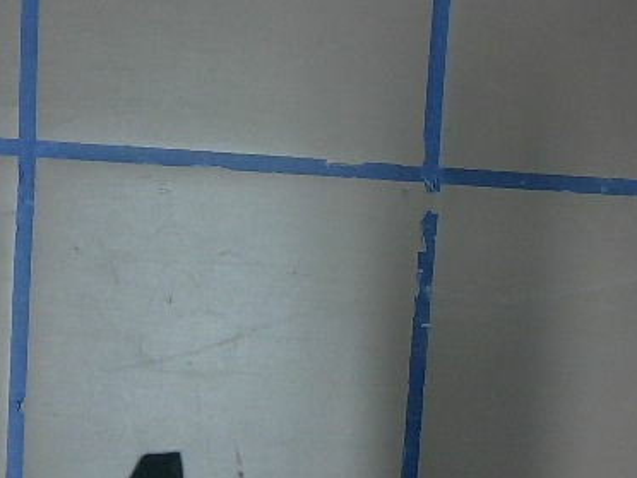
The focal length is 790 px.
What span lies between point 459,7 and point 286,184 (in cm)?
14.5

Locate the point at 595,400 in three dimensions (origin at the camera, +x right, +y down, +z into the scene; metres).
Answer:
(0.169, 0.099, 0.487)

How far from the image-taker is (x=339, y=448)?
1.631 feet

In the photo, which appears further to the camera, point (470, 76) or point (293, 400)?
point (293, 400)

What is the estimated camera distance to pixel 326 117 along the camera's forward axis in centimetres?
46.6

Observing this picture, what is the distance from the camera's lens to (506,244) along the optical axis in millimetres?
474

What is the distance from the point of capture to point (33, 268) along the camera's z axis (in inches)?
19.14

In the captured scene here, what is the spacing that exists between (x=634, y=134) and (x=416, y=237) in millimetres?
143

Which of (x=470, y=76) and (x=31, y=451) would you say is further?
(x=31, y=451)

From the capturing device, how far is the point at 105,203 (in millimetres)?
478

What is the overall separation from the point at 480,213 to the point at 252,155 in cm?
14.0

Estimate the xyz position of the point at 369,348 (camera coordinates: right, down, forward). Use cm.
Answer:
(3.1, 6.6, 48.7)

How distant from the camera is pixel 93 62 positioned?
0.466 metres

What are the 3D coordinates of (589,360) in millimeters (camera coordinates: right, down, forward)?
(166, 74, 483)

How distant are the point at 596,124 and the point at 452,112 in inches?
3.39

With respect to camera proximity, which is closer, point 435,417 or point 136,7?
point 136,7

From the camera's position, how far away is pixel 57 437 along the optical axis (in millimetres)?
502

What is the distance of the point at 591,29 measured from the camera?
1.484 ft

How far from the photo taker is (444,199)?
1.546 ft

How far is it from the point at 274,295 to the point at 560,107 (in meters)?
0.204

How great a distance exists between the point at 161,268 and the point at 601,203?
26.7cm
